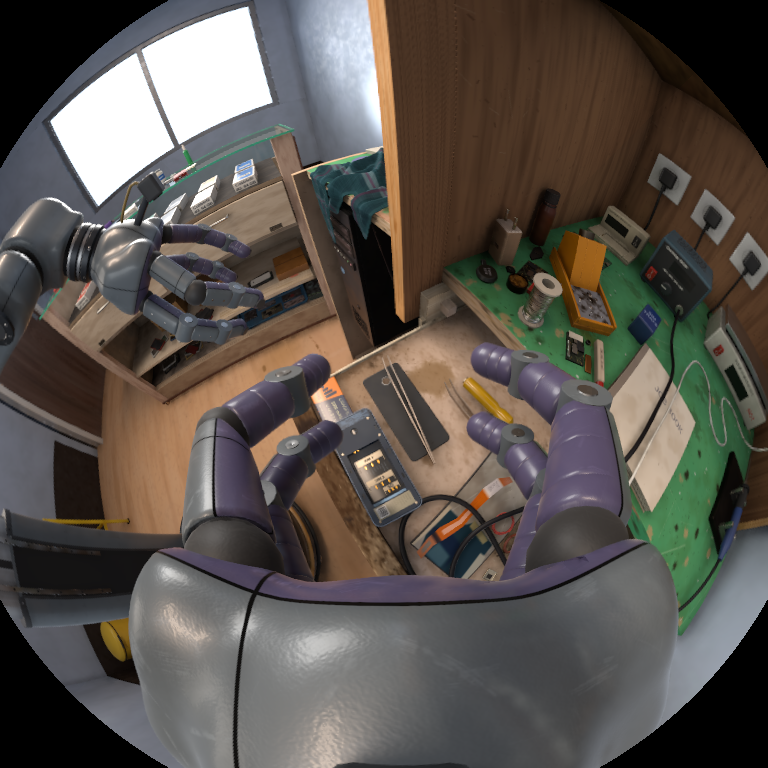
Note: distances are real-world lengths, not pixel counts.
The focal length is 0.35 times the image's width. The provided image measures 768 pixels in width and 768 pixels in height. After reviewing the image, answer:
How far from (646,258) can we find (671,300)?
15.2 centimetres

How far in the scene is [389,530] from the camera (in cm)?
23.2

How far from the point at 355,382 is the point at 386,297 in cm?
55.7

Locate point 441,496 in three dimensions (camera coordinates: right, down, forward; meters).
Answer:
(0.055, 0.109, 0.236)

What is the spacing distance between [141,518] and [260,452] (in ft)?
3.391

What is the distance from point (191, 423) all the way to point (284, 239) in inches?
46.66

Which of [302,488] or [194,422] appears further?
[194,422]

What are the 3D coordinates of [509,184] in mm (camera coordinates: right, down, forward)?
(136, -216, 208)

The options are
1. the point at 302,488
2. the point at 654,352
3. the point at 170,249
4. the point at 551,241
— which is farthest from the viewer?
the point at 302,488

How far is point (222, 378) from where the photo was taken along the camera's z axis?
1.335 metres

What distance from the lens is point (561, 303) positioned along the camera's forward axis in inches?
9.78

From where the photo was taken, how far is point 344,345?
1.352 meters

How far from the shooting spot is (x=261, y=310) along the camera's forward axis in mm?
1321

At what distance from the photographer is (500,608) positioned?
22 millimetres

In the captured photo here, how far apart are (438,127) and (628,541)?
0.800 ft

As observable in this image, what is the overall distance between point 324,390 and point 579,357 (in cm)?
27.8

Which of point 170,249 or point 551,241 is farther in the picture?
point 170,249

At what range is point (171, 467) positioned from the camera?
1.121 m

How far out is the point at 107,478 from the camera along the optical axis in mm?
1088

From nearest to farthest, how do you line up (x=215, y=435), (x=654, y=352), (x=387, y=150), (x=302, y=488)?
(x=215, y=435), (x=387, y=150), (x=654, y=352), (x=302, y=488)

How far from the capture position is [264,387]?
0.341ft

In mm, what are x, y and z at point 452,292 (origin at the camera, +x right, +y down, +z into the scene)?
(83, -111, 302)

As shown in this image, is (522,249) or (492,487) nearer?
(492,487)
